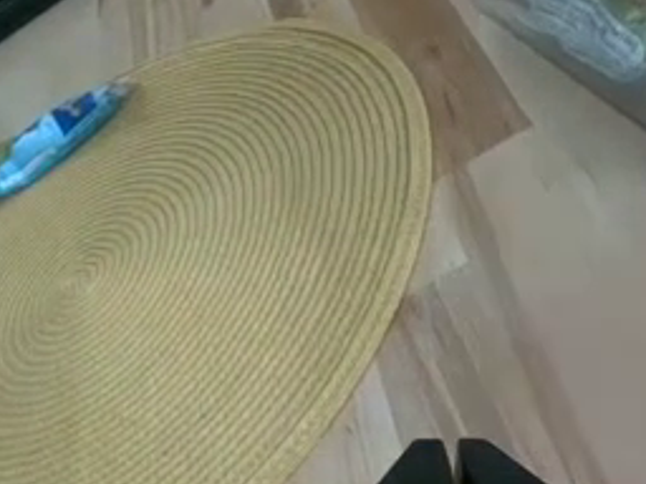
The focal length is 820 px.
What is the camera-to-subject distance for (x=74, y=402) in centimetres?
35.3

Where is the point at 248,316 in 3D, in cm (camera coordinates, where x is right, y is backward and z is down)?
(-2.9, -33.1, 3.0)

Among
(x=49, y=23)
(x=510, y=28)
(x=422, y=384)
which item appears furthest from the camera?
(x=49, y=23)

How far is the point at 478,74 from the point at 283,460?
7.34 inches

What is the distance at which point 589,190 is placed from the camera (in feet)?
0.926

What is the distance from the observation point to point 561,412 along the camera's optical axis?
23.3cm

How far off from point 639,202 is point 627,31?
0.060m

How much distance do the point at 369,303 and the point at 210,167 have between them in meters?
0.151

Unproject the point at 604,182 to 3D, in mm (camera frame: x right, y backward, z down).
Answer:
(98, -281, -20)

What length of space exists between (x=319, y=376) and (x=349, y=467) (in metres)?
0.041

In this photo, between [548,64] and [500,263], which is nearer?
[500,263]

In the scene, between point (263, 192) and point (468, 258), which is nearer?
point (468, 258)

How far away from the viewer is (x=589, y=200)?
27.9cm

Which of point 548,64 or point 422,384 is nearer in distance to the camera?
point 422,384

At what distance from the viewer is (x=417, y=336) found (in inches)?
11.02

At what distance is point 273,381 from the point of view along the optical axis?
0.300m

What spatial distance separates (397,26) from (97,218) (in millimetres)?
185

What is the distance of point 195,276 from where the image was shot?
1.203ft

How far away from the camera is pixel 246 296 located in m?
0.339

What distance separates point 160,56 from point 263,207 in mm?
209

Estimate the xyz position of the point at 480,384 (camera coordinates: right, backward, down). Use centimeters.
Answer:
(5.0, -25.4, 4.5)

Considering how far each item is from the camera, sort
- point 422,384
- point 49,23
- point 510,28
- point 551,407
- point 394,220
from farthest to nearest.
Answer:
point 49,23 > point 510,28 > point 394,220 > point 422,384 > point 551,407

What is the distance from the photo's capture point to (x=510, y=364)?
252 mm
